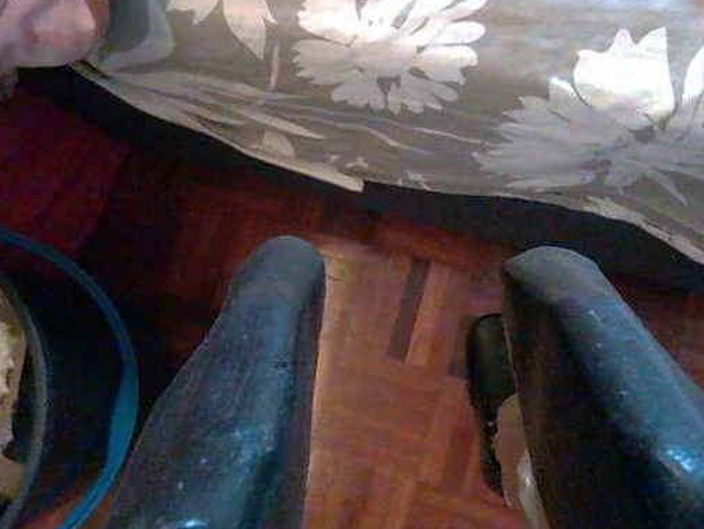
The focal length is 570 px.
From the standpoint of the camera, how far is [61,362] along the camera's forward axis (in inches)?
18.68

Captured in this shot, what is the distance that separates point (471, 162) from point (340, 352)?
1.196 ft

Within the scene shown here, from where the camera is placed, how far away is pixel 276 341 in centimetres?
6.6

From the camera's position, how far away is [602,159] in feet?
1.104

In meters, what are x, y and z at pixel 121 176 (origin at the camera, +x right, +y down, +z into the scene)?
(-0.312, -0.120, 0.758)

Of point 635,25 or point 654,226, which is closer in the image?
point 635,25

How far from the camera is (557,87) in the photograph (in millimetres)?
304

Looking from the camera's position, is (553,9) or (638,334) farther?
(553,9)

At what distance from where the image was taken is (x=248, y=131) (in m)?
0.445

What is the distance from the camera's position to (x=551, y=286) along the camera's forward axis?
8.1cm

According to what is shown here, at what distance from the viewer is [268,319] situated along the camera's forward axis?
2.75 inches

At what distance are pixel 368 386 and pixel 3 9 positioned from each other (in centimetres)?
51.6

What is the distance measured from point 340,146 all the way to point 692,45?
239 mm

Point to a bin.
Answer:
(75, 368)

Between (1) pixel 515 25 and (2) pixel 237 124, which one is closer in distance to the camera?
(1) pixel 515 25

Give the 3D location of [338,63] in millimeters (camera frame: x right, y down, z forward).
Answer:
(-8, -121, 331)

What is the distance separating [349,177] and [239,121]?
10.7cm

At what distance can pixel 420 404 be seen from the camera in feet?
2.197
